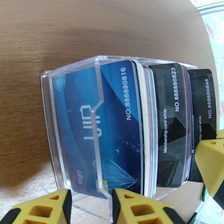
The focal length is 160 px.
Operator: Does the direction the gripper faces take it within 20 millimeters of the blue card at x=118, y=121?
Robot: no
Operator: How far does the arm still need to advance before the fingertips are even with the blue card at x=118, y=121?
Robot: 7 millimeters
